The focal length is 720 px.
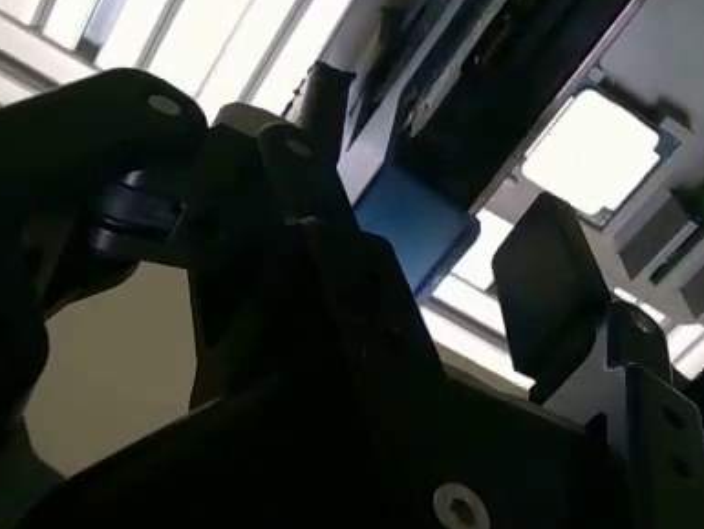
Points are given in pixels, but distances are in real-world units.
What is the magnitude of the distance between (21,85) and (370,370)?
0.887 ft

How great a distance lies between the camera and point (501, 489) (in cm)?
7.2

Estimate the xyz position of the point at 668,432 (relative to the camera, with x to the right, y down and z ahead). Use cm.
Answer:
(3.8, 2.0, 8.5)

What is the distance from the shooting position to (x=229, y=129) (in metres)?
0.11

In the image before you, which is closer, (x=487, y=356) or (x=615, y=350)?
(x=615, y=350)

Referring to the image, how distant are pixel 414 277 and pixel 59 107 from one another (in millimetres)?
68

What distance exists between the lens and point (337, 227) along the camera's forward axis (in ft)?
0.30

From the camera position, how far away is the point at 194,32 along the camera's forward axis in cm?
27.5

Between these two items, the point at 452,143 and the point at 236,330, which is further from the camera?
the point at 452,143

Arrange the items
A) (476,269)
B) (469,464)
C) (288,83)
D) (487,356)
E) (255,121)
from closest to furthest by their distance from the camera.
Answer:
(469,464) < (255,121) < (288,83) < (476,269) < (487,356)

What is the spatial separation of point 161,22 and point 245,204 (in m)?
0.20

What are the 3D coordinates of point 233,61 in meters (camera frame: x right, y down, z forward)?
(-0.046, -0.079, 0.280)

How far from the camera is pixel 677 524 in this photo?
7.3cm

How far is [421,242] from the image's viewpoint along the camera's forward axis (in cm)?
13.1

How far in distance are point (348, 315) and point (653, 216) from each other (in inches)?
9.61

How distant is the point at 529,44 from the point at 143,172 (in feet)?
0.21

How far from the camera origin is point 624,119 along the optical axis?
258 millimetres

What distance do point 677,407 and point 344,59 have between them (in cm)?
21.1

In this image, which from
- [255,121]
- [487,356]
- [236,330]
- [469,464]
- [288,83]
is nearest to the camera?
[469,464]

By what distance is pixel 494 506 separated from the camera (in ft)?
0.22

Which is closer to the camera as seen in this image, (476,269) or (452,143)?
(452,143)

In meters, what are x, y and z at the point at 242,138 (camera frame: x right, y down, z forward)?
(-0.016, -0.019, 0.108)

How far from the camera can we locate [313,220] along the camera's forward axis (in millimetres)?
91
